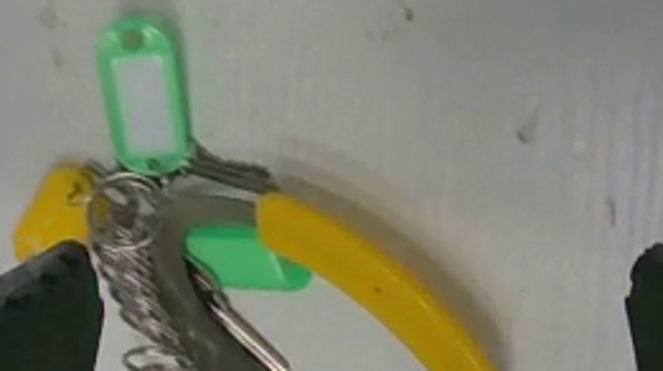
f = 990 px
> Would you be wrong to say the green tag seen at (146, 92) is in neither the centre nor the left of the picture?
yes
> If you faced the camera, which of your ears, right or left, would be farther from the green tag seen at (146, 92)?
left
